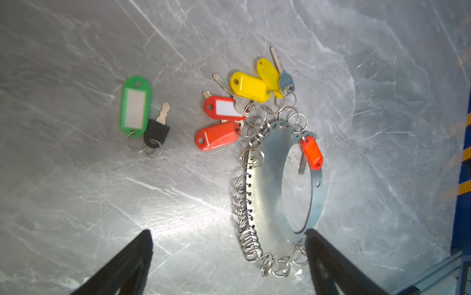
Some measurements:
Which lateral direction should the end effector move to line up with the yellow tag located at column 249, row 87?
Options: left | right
right
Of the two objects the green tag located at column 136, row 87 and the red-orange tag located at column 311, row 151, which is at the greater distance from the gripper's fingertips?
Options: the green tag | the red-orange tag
the red-orange tag
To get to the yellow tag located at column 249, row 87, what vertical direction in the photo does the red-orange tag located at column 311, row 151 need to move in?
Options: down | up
up
